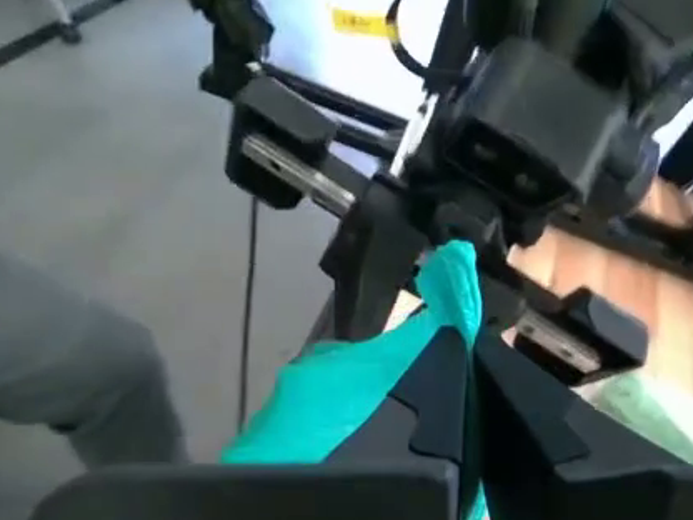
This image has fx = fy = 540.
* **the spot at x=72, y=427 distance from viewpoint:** 671 mm
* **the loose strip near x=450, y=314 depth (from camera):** 103 mm
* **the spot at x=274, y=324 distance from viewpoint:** 1357 mm
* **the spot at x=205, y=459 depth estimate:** 1138 mm
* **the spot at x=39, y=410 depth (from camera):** 623 mm
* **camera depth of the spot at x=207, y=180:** 1650 mm
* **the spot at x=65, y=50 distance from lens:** 1951 mm
